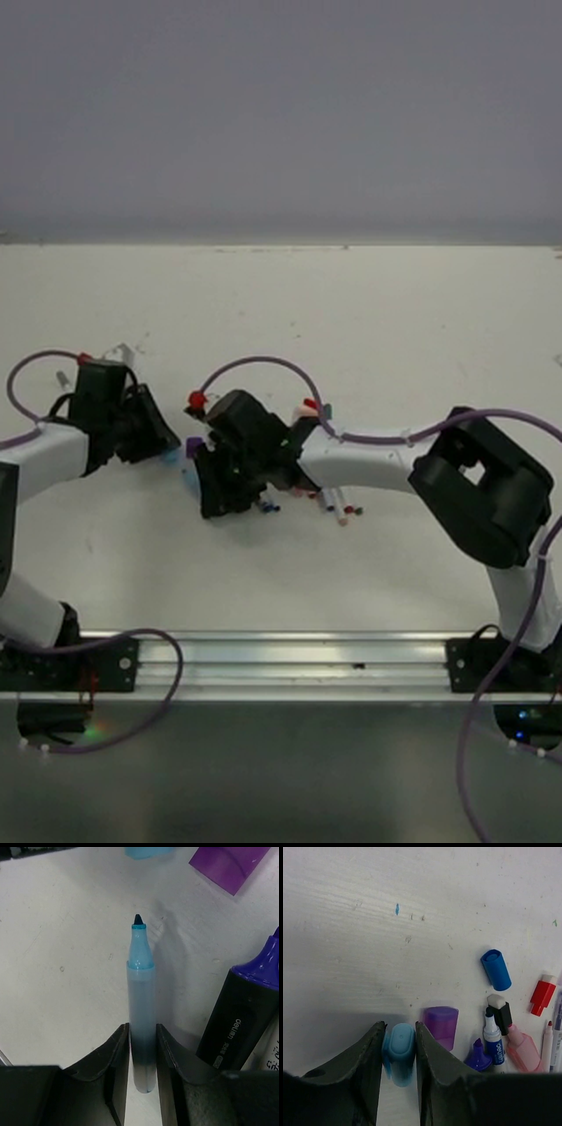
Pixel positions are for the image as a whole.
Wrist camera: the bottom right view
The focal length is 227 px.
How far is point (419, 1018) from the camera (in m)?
0.17
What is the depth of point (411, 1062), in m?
0.12
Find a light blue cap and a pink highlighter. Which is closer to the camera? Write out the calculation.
Light blue cap: at (398, 1047), depth ~ 11.7 cm
Pink highlighter: at (522, 1047), depth ~ 21.8 cm
Compare the depths: 11.7 < 21.8
Closer: light blue cap
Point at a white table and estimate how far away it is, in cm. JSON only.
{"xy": [341, 934], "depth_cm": 12.5}
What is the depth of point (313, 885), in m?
0.11
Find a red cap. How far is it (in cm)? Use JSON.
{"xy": [542, 997], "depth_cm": 21.6}
